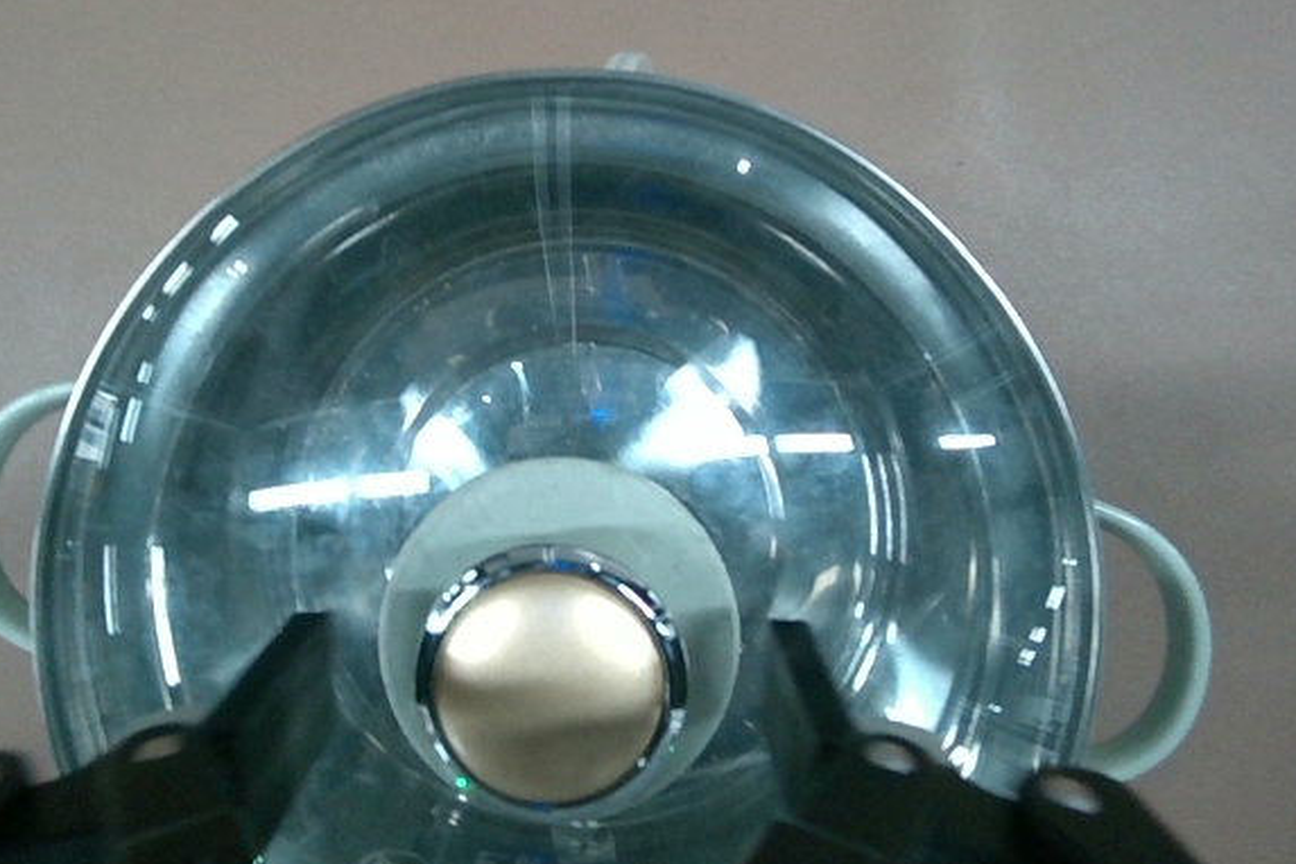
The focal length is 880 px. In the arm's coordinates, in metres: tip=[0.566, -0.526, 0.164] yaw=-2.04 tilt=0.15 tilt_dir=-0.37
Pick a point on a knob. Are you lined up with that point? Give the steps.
Knob: pixel (550, 675)
Spot straight below the gripper: (549, 678)
Offset right in the image ~ 0.003 m
Offset up in the image ~ 0.008 m
Image right, in the arm's axes = (cos(yaw), sin(yaw)) = (cos(-2.04), sin(-2.04)) = (-0.452, -0.892)
Image up, in the arm's axes = (-sin(yaw), cos(yaw)) = (0.892, -0.452)
Move = offset right * image right + offset up * image up = 0.003 * (-0.452, -0.892) + 0.008 * (0.892, -0.452) = (0.006, -0.006) m
Target = tip + move = (0.566, -0.526) + (0.006, -0.006) = (0.572, -0.532) m
Distance to move = sqrt(0.006**2 + (-0.006)**2) = 0.008 m
Lined up (within 0.02 m)? 0.008 < 0.02, so yes
